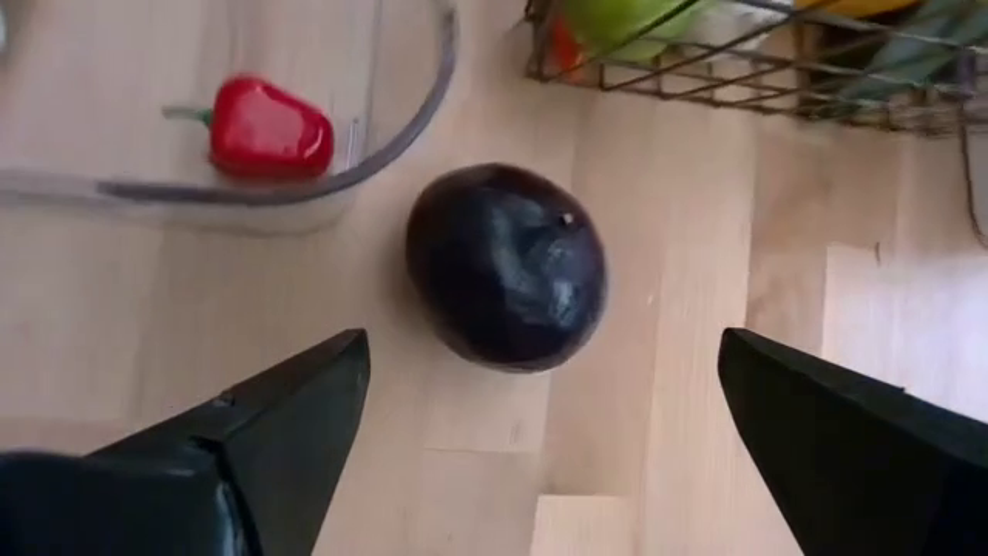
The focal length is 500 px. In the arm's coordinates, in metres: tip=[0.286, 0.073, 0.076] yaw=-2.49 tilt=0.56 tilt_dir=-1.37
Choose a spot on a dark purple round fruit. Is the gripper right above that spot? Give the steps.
Dark purple round fruit: pixel (507, 266)
Going straight down, the gripper lands at: (495, 361)
Offset right in the image ~ 0.001 m
Offset up in the image ~ 0.027 m
Image right, in the arm's axes = (cos(yaw), sin(yaw)) = (cos(-2.49), sin(-2.49)) = (-0.795, -0.606)
Image up, in the arm's axes = (-sin(yaw), cos(yaw)) = (0.606, -0.795)
Move = offset right * image right + offset up * image up = 0.001 * (-0.795, -0.606) + 0.027 * (0.606, -0.795) = (0.016, -0.022) m
New position = tip + move = (0.286, 0.073) + (0.016, -0.022) = (0.302, 0.051) m
Length of the move = sqrt(0.016**2 + (-0.022)**2) = 0.027 m
Lined up (within 0.02 m)? 0.027 >= 0.02, so no
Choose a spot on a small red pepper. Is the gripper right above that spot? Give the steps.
Small red pepper: pixel (272, 132)
Going straight down, the gripper lands at: (495, 361)
Offset right in the image ~ -0.066 m
Offset up in the image ~ 0.068 m
Image right, in the arm's axes = (cos(yaw), sin(yaw)) = (cos(-2.49), sin(-2.49)) = (-0.795, -0.606)
Image up, in the arm's axes = (-sin(yaw), cos(yaw)) = (0.606, -0.795)
Move = offset right * image right + offset up * image up = -0.066 * (-0.795, -0.606) + 0.068 * (0.606, -0.795) = (0.094, -0.014) m
New position = tip + move = (0.286, 0.073) + (0.094, -0.014) = (0.380, 0.059) m
Length of the move = sqrt(0.094**2 + (-0.014)**2) = 0.095 m
Lined up (within 0.02 m)? 0.095 >= 0.02, so no
